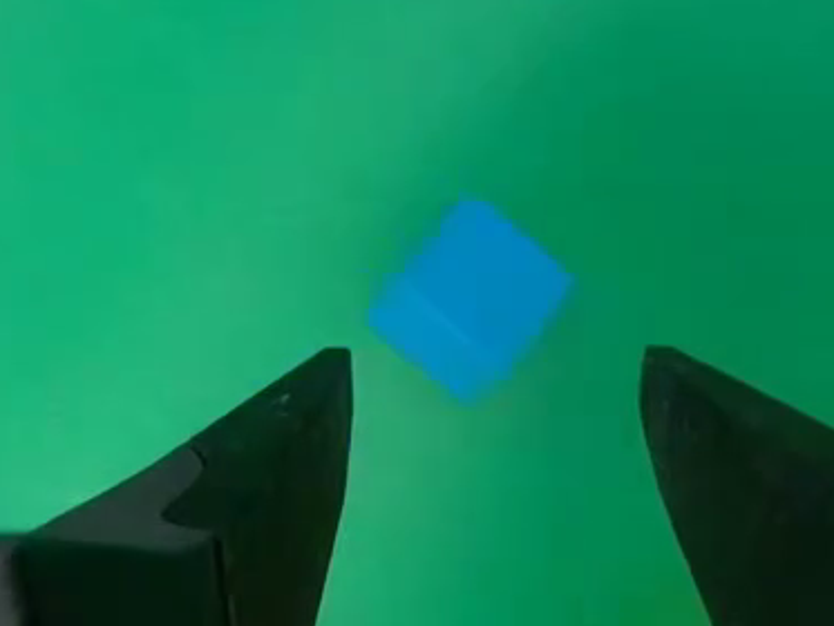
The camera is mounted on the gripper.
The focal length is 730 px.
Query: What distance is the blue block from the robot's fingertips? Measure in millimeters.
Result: 42 mm
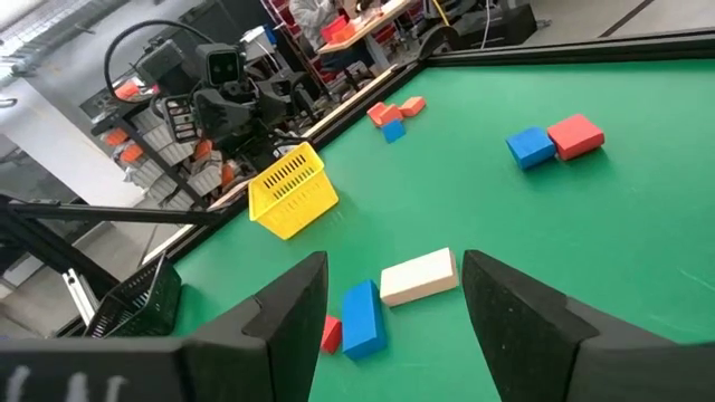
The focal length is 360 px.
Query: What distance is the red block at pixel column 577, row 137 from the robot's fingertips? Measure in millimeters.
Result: 250 mm
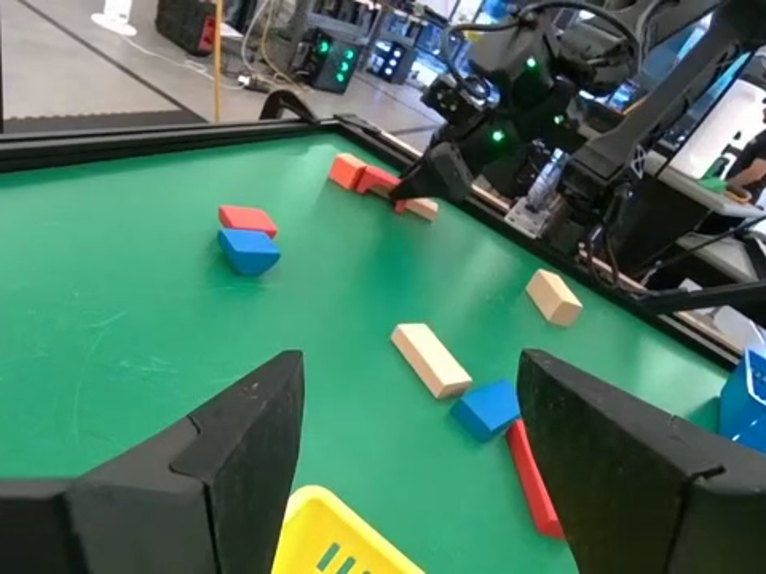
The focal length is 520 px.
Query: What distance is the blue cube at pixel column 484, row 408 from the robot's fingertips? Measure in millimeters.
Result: 249 mm
